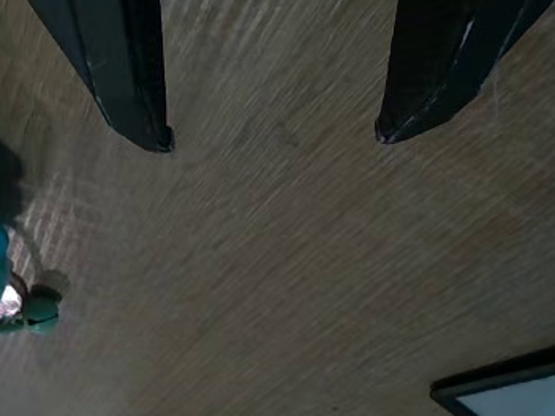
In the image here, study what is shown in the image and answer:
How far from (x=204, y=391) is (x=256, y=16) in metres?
0.189

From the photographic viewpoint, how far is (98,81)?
0.280ft

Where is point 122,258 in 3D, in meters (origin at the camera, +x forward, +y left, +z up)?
(0.203, 0.051, -0.017)

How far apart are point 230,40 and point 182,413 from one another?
20.9 cm

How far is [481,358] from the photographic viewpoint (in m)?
0.250

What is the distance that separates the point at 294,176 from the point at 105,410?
0.183 metres

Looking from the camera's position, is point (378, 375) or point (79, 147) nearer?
point (79, 147)

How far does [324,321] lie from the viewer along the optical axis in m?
0.231

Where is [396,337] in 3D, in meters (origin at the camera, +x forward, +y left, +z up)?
(0.239, -0.043, -0.048)

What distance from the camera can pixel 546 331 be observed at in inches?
9.24

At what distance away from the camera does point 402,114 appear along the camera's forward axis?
11.2 cm

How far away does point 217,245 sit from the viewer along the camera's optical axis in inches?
7.79

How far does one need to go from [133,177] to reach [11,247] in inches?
2.20

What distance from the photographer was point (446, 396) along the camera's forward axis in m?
0.267

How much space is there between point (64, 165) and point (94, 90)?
0.291ft

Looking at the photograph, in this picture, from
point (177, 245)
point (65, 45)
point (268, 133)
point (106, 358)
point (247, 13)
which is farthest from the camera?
point (106, 358)

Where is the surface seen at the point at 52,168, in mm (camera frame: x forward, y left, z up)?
(171, 62, 11)

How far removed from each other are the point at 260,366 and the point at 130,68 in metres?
0.195

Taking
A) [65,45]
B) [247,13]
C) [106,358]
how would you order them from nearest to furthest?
1. [65,45]
2. [247,13]
3. [106,358]

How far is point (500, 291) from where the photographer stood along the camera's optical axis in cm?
21.5

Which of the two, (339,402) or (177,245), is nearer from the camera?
(177,245)

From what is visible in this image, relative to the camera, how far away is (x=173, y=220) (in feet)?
0.620

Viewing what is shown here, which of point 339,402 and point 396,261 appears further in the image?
point 339,402
